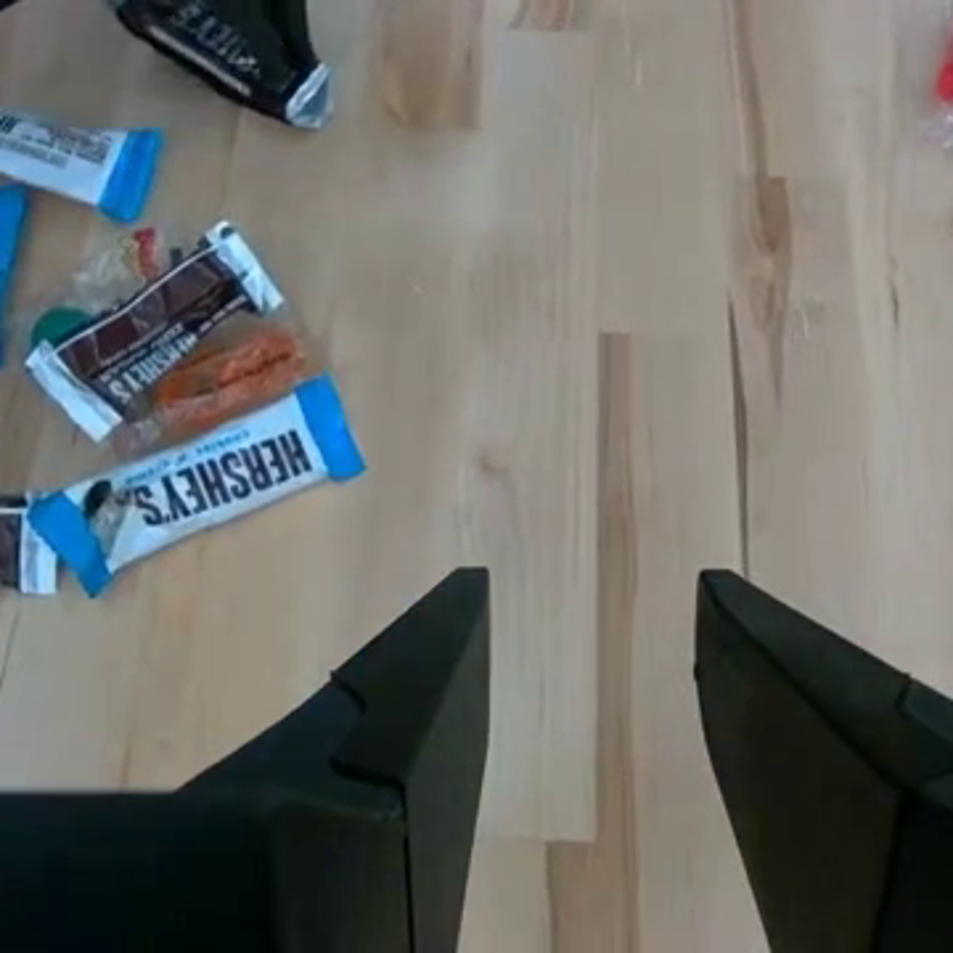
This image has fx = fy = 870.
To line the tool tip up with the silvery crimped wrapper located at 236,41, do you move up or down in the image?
Up
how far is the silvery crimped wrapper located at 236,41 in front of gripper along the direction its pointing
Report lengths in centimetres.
23.4 cm
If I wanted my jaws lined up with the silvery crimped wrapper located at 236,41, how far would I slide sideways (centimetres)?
Left: 11.3 cm
